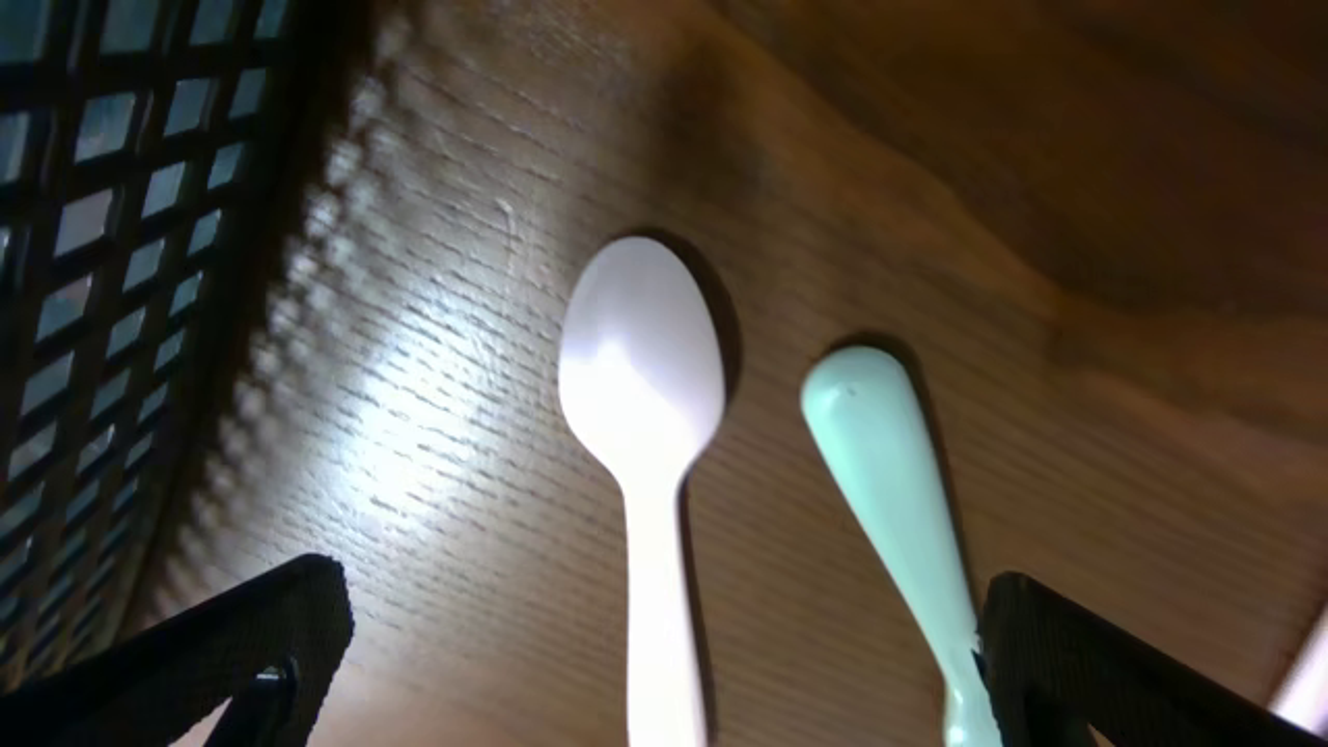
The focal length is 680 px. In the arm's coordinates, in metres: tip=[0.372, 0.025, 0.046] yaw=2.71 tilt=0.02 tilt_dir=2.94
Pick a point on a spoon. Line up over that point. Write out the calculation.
Spoon: pixel (638, 355)
Where the gripper would land: (653, 425)
Gap right in the picture ~ -0.003 m
Gap up in the picture ~ 0.016 m
Picture right, in the arm's axes = (cos(yaw), sin(yaw)) = (cos(2.71), sin(2.71)) = (-0.908, 0.418)
Picture up, in the arm's axes = (-sin(yaw), cos(yaw)) = (-0.418, -0.908)
Move = gap right * picture right + gap up * picture up = -0.003 * (-0.908, 0.418) + 0.016 * (-0.418, -0.908) = (-0.004, -0.016) m
New position = tip + move = (0.372, 0.025) + (-0.004, -0.016) = (0.368, 0.009) m
Distance to move = sqrt((-0.004)**2 + (-0.016)**2) = 0.016 m
Lined up already (within 0.02 m)? 0.016 < 0.02, so yes
